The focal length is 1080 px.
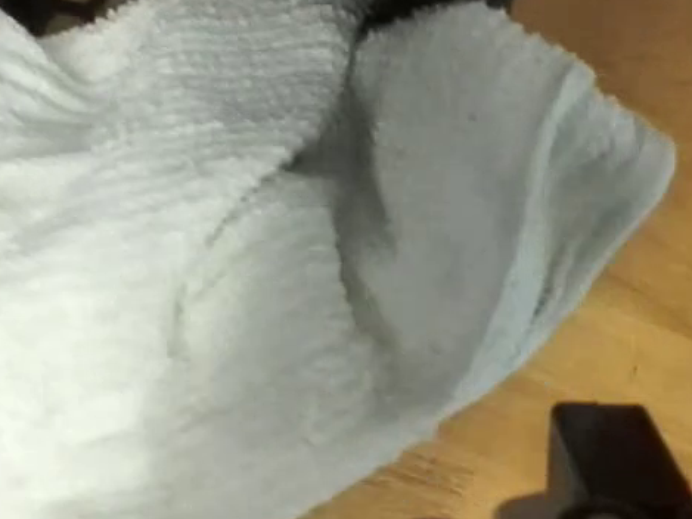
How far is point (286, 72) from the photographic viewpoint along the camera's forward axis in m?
0.26

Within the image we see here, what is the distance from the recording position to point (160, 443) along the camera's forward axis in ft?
0.73

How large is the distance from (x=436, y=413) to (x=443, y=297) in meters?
0.02

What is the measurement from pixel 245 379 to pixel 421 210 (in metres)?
0.05

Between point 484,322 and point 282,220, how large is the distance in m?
0.05

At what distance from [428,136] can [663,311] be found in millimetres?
191

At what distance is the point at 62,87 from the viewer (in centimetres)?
25.5

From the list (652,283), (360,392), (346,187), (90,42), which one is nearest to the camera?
(360,392)

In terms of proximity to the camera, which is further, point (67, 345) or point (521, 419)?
point (521, 419)

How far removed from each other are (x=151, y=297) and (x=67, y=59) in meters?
0.08

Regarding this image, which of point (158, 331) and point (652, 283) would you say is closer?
point (158, 331)

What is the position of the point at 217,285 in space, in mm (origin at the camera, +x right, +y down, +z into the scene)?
(-26, 5, 219)

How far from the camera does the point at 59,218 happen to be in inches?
8.59

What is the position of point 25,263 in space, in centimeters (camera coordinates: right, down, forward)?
(-6.2, 0.1, 21.3)

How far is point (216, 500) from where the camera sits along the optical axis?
0.717 ft

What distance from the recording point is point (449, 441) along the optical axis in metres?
0.40

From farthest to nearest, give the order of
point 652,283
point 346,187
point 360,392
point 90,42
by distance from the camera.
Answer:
1. point 652,283
2. point 90,42
3. point 346,187
4. point 360,392

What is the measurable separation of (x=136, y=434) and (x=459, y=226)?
0.08 meters

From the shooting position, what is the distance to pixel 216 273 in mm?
220

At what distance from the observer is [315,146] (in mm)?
251

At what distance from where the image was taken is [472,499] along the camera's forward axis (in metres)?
0.40

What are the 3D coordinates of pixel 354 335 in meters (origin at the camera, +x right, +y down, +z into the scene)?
(0.002, 0.015, 0.215)

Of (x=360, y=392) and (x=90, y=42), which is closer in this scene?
(x=360, y=392)
